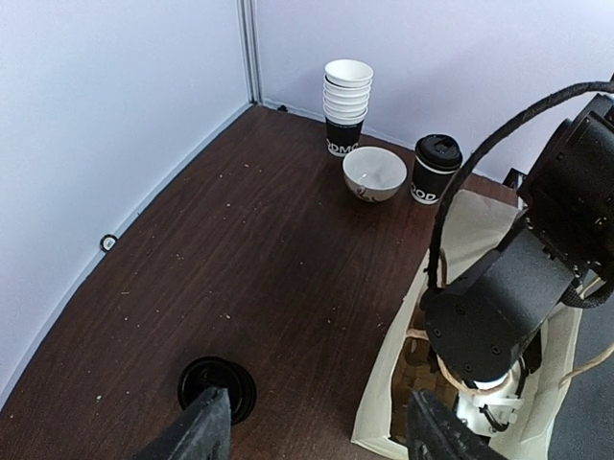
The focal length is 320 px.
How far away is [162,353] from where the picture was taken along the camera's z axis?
428 mm

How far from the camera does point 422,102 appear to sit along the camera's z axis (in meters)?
0.659

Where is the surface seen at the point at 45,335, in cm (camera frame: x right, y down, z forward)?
(-48.7, 17.3, 42.3)

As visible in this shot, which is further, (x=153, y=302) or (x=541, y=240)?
(x=153, y=302)

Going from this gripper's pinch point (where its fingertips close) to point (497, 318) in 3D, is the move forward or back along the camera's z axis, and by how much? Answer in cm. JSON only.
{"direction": "forward", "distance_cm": 3.5}

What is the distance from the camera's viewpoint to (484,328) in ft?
0.448

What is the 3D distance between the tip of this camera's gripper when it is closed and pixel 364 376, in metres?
0.360

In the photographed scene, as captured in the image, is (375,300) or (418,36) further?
(418,36)

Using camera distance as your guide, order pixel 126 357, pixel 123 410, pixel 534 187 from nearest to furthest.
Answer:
pixel 534 187 < pixel 123 410 < pixel 126 357

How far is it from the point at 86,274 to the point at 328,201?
49.0 centimetres

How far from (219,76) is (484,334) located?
76.6 centimetres

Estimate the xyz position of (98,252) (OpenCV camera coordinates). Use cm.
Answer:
(-43.0, 2.5, 53.9)

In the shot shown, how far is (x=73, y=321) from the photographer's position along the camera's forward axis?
445 mm

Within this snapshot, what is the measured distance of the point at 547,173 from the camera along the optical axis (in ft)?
0.473

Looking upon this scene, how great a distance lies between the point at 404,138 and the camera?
75.7 cm

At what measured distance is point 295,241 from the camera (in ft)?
1.804

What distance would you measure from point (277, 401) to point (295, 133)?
570mm

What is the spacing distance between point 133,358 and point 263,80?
2.405 feet

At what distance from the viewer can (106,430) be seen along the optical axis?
34.9 cm

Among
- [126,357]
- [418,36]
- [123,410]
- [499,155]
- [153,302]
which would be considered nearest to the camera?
[123,410]

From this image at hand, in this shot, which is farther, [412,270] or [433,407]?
[412,270]

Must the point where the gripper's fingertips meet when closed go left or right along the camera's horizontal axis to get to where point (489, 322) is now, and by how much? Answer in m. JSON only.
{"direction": "right", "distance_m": 0.080}

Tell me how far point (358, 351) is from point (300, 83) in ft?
2.137

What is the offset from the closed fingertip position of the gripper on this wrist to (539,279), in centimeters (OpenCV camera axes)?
(10.4, -3.4, 3.3)

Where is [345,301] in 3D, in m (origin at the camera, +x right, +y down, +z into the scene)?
(0.046, 0.094, 0.486)

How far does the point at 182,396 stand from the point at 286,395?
0.455 ft

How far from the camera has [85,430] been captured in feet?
1.127
